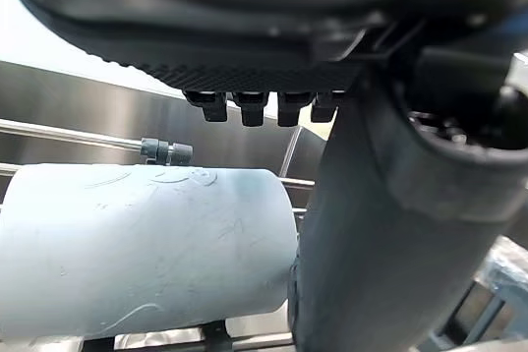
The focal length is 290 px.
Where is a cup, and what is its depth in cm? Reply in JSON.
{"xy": [141, 249], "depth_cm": 10.9}
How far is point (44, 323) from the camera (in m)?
0.100
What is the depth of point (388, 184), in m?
0.052
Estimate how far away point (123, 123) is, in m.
0.352
